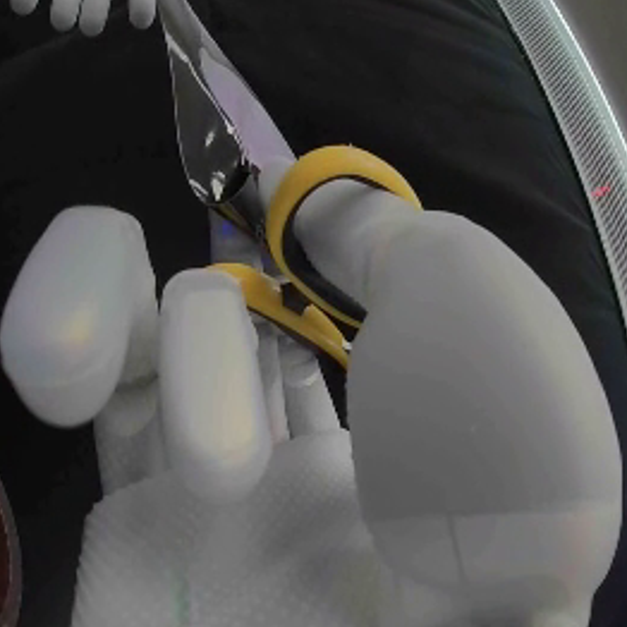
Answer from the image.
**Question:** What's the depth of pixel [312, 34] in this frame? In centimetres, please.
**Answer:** Roughly 70.4 cm.

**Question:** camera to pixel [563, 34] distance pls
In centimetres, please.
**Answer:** I'd estimate 87.2 cm.

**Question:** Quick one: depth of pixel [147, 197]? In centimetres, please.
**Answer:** Pixel [147, 197] sits about 54.6 cm away.

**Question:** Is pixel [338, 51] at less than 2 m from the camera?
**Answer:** Yes.

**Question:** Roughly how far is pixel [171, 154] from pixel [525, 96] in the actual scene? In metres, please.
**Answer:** roughly 1.278 m

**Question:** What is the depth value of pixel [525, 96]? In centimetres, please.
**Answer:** About 99.0 cm.

